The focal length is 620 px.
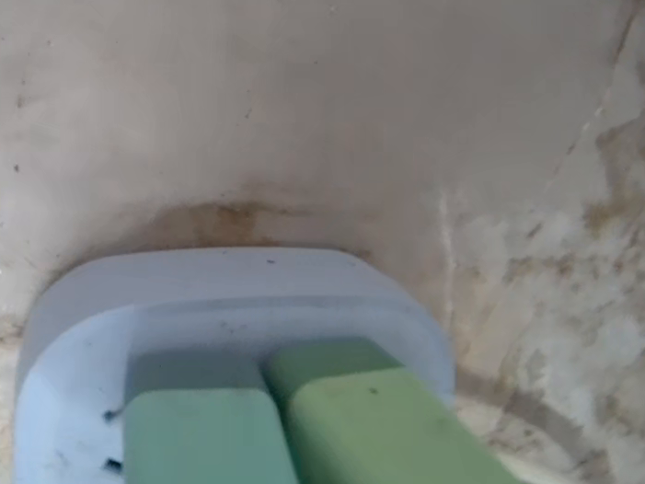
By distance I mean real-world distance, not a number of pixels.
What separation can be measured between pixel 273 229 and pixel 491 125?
59mm

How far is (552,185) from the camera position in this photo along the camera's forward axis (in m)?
0.180

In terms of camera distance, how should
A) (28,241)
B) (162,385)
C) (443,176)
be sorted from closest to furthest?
1. (162,385)
2. (28,241)
3. (443,176)

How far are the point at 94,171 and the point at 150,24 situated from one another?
3.2 centimetres

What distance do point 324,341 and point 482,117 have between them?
0.070 metres

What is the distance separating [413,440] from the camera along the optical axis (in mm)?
105

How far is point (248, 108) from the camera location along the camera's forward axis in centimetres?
13.9

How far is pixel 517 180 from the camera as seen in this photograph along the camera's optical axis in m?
0.175

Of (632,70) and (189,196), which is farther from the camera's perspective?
(632,70)

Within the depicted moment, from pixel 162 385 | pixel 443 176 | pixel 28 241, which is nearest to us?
pixel 162 385

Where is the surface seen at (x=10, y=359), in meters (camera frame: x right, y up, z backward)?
(-0.074, -0.026, -0.134)

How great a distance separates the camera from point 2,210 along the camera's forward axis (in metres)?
0.123

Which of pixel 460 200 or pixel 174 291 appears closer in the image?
pixel 174 291

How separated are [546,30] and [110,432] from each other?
132mm

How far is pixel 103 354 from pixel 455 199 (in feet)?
0.320

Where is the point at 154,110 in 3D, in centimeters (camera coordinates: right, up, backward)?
(-3.7, 2.7, -13.1)

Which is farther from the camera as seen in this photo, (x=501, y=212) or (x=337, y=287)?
(x=501, y=212)

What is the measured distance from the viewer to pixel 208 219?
0.471 feet

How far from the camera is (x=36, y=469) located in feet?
0.372

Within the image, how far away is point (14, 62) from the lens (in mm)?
115

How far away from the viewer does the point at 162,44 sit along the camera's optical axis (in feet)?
0.416

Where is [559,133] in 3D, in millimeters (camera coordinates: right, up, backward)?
(56, 26, -175)

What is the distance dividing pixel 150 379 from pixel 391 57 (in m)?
0.088
